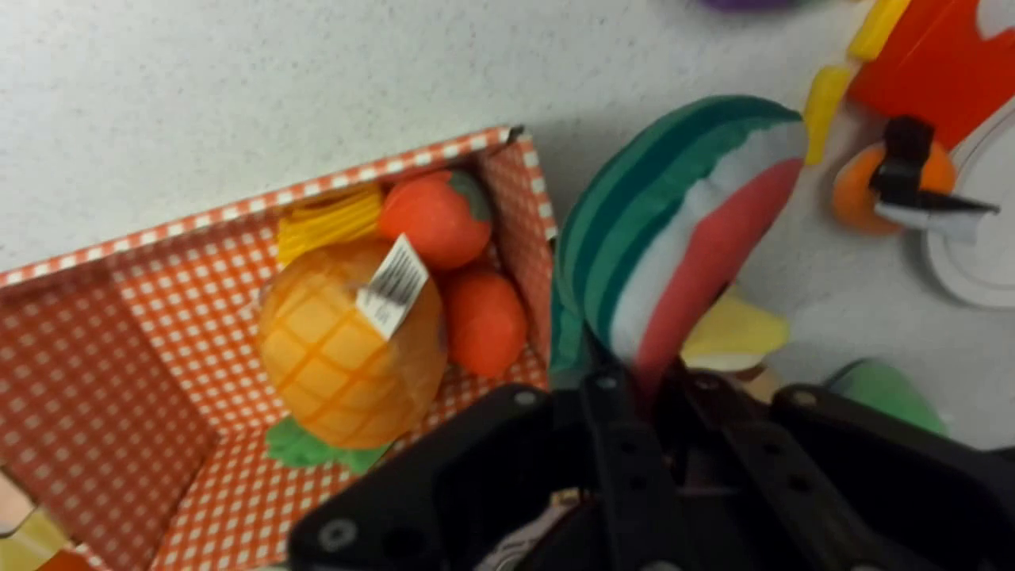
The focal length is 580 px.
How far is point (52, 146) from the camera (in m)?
0.294
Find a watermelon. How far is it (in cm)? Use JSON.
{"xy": [674, 230], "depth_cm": 12.7}
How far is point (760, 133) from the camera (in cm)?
12.8
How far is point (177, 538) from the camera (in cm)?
31.9
